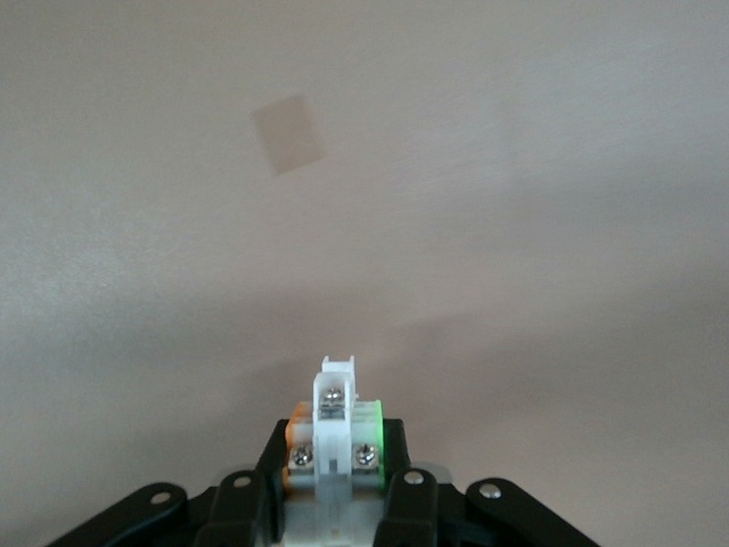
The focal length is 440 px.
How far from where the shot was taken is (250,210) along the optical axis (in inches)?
7.61

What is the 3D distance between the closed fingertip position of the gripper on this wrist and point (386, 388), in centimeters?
4.5

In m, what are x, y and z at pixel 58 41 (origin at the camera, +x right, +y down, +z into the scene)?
(-0.130, -0.099, 0.184)

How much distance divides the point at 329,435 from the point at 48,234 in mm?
157

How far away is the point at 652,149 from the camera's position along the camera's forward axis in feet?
0.652

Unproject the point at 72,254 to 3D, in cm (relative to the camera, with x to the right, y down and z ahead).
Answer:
(-12.9, -1.0, 19.2)

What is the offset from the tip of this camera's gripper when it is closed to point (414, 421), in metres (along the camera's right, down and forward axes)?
(0.032, 0.004, 0.040)

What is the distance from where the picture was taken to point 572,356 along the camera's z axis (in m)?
0.205

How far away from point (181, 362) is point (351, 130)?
0.420 feet

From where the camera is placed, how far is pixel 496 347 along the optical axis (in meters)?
0.203

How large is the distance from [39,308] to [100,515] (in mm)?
130

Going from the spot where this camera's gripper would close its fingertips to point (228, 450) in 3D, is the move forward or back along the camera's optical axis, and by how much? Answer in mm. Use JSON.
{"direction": "forward", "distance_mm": 38}

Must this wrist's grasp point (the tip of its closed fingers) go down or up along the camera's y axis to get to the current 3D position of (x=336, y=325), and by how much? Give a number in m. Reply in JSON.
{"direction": "up", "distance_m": 0.041}

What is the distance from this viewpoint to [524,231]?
7.85 inches

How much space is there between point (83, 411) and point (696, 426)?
28.7cm

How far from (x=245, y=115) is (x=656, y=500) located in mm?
264

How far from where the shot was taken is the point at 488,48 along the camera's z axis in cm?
19.2

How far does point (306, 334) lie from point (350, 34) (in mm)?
132

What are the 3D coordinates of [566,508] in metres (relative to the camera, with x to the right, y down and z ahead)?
(0.096, 0.111, 0.212)

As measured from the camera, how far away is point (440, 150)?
0.195 metres

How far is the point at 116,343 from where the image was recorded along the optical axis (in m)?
0.196

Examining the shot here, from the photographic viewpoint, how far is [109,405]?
0.198 metres
